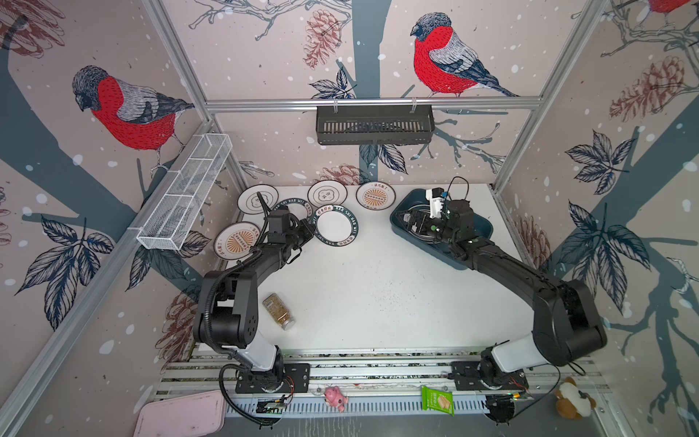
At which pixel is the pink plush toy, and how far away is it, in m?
(333, 397), 0.693 m
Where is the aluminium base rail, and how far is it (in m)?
(412, 382), 0.744 m
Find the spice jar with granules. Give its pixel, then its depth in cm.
(275, 305), 83.3 cm
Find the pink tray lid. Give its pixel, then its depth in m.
(194, 413), 0.677 m
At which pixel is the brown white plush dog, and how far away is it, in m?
(571, 402), 0.682 m
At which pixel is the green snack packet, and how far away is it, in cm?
(443, 401), 69.5 cm
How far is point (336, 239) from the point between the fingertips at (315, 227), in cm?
8.6
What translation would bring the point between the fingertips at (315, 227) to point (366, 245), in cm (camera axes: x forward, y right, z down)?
7.3, 18.6, 7.2
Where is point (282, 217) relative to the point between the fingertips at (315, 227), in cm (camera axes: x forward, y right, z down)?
-21.1, -5.6, -4.1
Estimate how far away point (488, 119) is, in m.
1.018
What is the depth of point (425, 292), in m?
0.910
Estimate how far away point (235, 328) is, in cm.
45.9
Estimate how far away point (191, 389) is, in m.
0.736
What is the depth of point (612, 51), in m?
0.685
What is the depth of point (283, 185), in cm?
125.7
